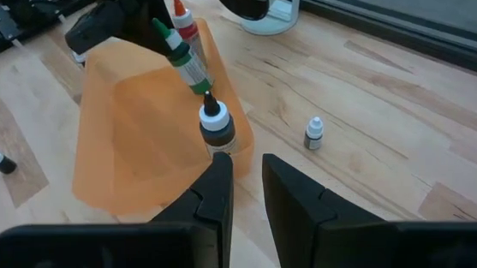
How far forward is the cap at (314, 130), measured from the fingertips along where the gripper points? Answer in a sentence. Moving straight along its axis, the tool tip reaches the level of the cap at (314, 130) after 19 cm.
L/R offset to the cap at (314, 130) from the tips? Answer in a sentence. Measured left/right from the fingertips, the cap at (314, 130) sits 9 cm right.
